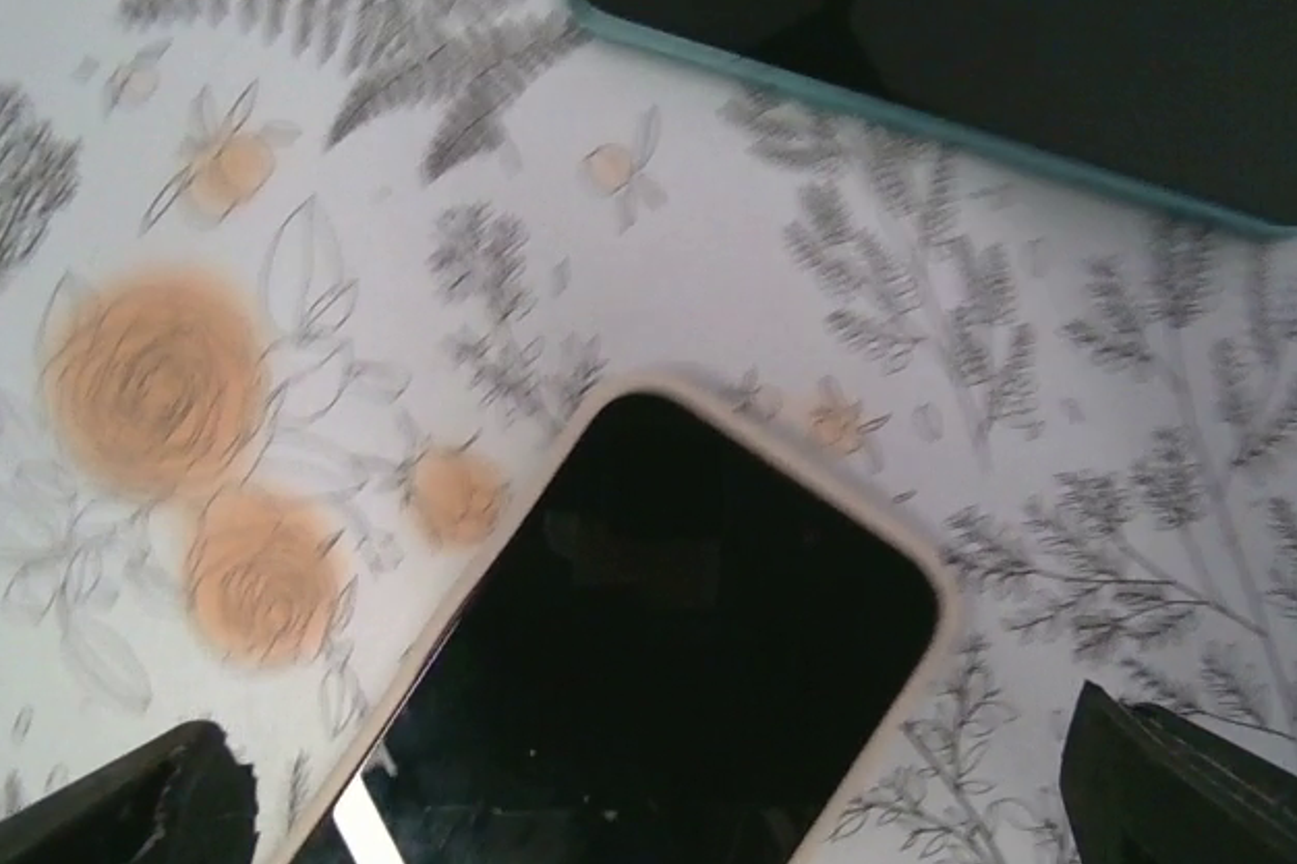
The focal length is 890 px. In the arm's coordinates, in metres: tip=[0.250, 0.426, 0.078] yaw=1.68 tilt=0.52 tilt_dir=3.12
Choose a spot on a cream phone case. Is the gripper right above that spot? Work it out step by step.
Cream phone case: at (676, 388)
Going straight down, the gripper lands at: (657, 667)
Gap right in the picture ≈ 0.004 m
Gap up in the picture ≈ 0.050 m
Picture right, in the arm's axes = (cos(yaw), sin(yaw)) = (cos(1.68), sin(1.68)) = (-0.109, 0.994)
Picture up, in the arm's axes = (-sin(yaw), cos(yaw)) = (-0.994, -0.109)
Move = gap right * picture right + gap up * picture up = 0.004 * (-0.109, 0.994) + 0.050 * (-0.994, -0.109) = (-0.050, -0.001) m
New position = tip + move = (0.250, 0.426) + (-0.050, -0.001) = (0.200, 0.425) m
Distance to move = sqrt((-0.050)^2 + (-0.001)^2) = 0.050 m
Lined up (within 0.02 m)? 0.050 >= 0.02, so no
